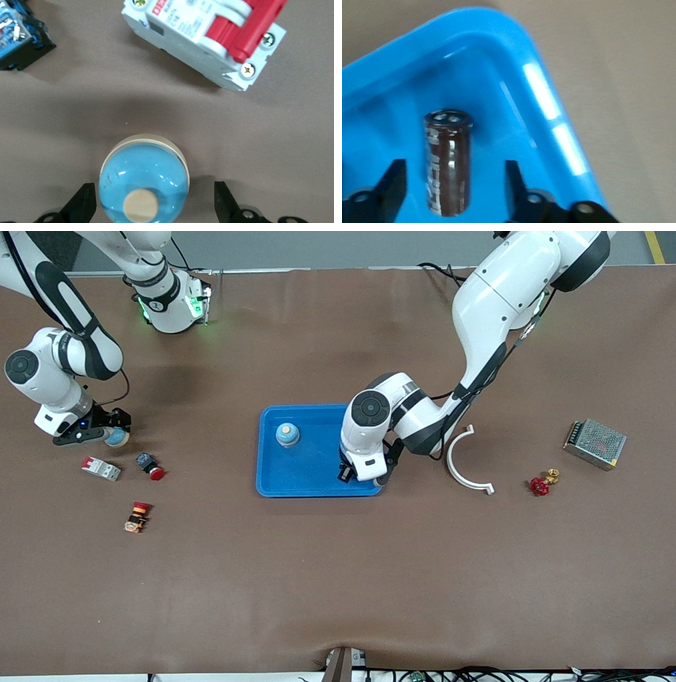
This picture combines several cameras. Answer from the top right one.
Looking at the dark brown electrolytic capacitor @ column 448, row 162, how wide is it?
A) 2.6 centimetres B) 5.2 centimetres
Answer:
A
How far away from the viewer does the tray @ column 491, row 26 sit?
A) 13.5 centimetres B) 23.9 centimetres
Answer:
A
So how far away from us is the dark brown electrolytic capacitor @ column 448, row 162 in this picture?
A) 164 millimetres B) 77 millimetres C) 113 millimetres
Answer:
A
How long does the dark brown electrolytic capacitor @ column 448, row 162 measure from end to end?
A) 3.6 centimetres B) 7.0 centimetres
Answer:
B
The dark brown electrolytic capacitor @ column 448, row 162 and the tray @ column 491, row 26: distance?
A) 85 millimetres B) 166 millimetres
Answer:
A
